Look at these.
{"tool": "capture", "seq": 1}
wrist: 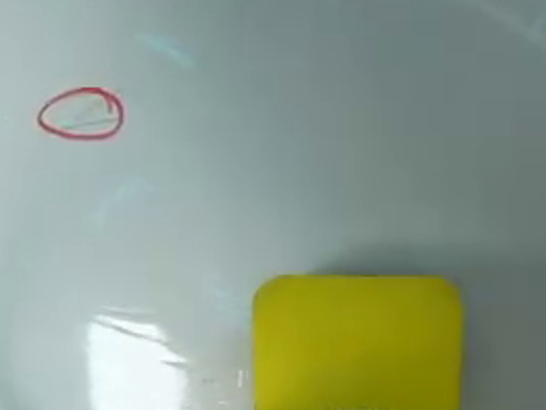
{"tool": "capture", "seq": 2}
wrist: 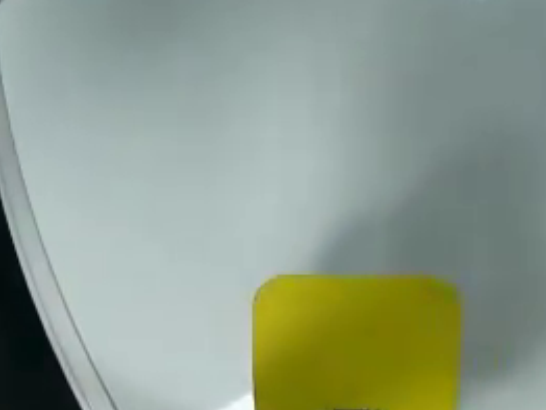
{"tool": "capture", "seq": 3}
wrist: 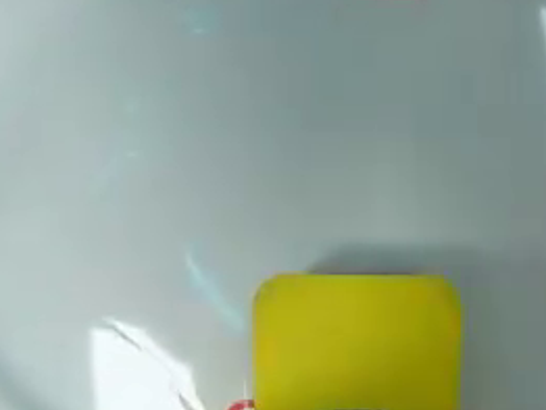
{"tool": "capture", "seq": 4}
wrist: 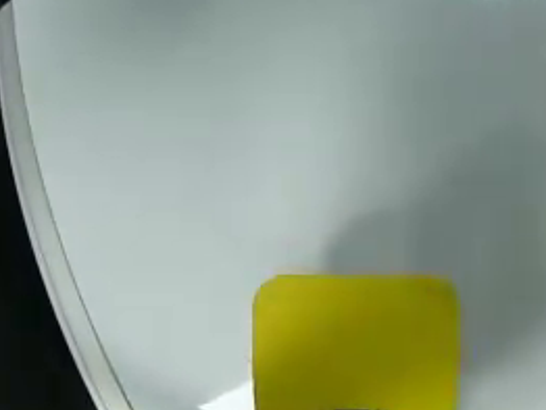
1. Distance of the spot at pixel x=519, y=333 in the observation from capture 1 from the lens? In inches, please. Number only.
4.3
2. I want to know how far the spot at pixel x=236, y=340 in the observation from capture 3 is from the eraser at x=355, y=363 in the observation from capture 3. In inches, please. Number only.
1.8
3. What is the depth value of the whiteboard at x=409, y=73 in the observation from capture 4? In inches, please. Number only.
6.7
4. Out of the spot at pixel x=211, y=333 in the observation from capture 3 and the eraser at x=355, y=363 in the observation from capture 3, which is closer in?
eraser at x=355, y=363 in the observation from capture 3
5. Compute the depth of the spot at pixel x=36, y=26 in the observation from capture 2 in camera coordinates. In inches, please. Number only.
8.5
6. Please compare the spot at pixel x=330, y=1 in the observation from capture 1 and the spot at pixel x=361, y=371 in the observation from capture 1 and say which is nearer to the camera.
spot at pixel x=361, y=371 in the observation from capture 1
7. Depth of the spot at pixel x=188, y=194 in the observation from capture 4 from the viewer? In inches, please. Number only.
7.1
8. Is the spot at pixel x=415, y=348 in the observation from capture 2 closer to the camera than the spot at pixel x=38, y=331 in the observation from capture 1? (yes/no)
Yes
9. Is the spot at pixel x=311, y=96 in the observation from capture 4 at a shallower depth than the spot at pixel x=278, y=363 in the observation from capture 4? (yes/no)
No
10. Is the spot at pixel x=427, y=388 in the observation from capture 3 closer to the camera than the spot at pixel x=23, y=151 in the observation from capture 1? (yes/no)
Yes
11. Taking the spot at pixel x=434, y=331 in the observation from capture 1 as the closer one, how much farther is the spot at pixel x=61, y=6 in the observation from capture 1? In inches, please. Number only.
3.2
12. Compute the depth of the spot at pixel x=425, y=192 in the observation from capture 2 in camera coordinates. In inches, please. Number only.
6.1
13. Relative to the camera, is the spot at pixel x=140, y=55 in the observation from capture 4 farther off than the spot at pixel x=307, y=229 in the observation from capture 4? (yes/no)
Yes
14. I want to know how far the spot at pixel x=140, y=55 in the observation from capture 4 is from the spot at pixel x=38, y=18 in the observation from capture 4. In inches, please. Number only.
3.6
